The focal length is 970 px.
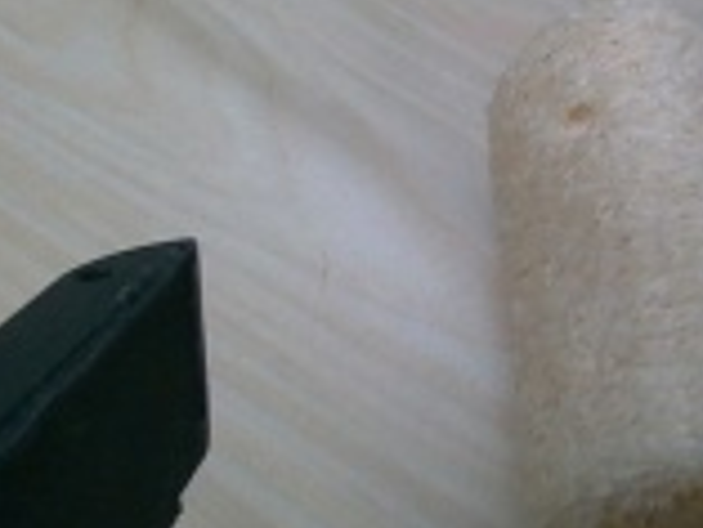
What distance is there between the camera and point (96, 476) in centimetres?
7.8

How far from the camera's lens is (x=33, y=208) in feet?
0.650

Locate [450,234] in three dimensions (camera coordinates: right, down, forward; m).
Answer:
(0.019, -0.006, 0.185)

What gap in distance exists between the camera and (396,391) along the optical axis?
0.559 ft

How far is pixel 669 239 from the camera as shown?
0.409ft

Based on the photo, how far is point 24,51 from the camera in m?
0.219

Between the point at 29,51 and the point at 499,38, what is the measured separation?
0.101m

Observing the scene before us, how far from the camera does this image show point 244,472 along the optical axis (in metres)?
0.167

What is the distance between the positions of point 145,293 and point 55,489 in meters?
0.019

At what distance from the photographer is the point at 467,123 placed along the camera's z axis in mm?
198

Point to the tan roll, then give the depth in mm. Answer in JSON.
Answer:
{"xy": [669, 293], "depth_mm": 121}

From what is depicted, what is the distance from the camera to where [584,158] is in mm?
139

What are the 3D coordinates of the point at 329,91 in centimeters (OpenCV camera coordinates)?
(-0.4, -3.6, 20.5)

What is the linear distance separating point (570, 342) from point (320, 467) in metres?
0.055

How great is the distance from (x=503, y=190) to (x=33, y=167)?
3.91 inches

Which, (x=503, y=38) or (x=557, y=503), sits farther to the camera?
(x=503, y=38)

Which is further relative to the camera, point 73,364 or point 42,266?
point 42,266

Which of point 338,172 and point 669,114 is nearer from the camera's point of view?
point 669,114
